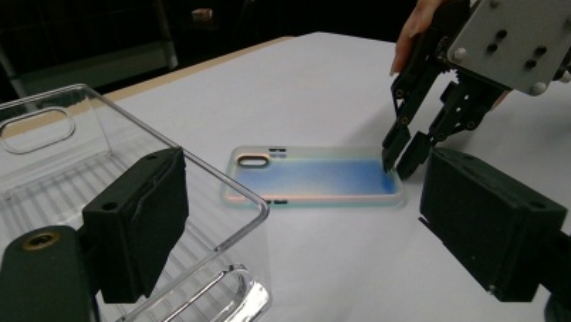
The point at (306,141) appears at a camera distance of 32.9cm.
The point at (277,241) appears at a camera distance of 22.0cm.
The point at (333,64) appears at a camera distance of 52.8cm.
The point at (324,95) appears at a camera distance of 42.3cm.
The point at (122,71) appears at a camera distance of 166.6cm.
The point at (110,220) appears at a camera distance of 6.3cm.
